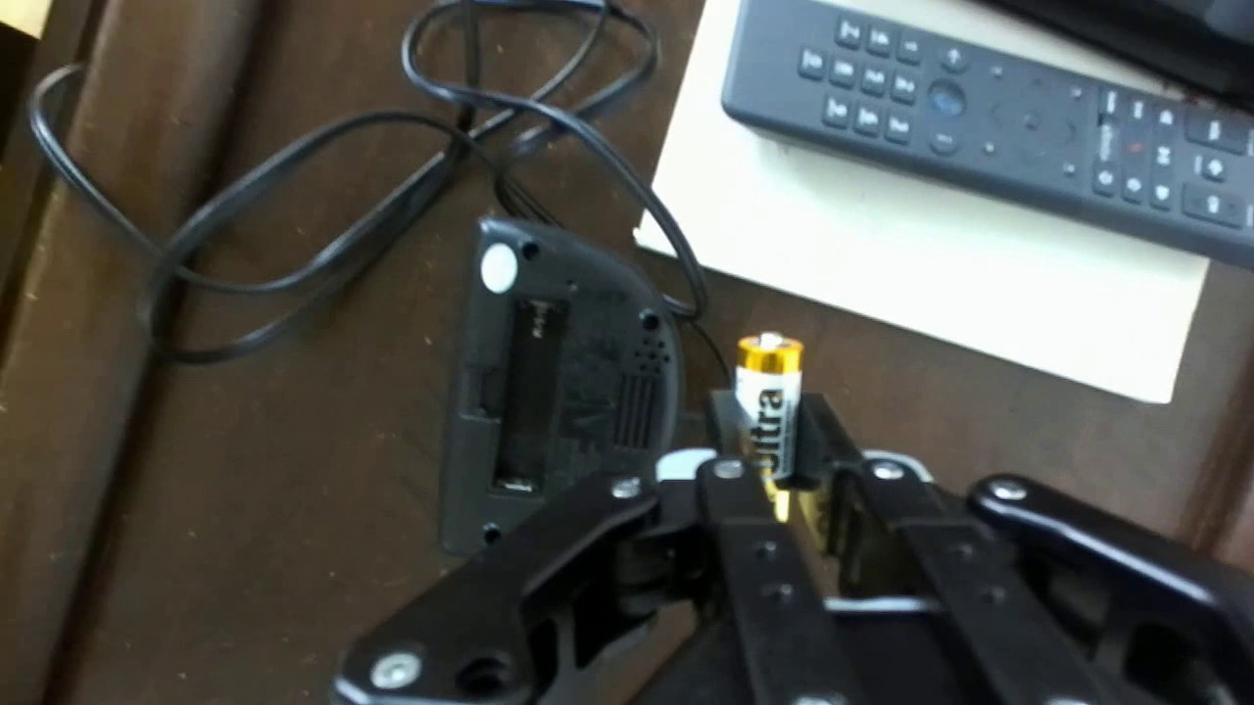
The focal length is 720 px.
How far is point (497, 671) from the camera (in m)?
0.085
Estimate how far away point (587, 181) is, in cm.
24.7
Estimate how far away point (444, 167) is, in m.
0.243
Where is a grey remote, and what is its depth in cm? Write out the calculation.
Location: (980, 117)
Edges: (980, 191), (1018, 58)
Apparent size = √((1018 − 980)² + (191 − 58)²) = 138 px
Actual size ≈ 4.3 cm
Depth = focal length × actual size ÷ apparent size = 720 × 4.3 ÷ 138 = 22.4 cm
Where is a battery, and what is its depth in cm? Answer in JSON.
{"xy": [770, 392], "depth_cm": 16.5}
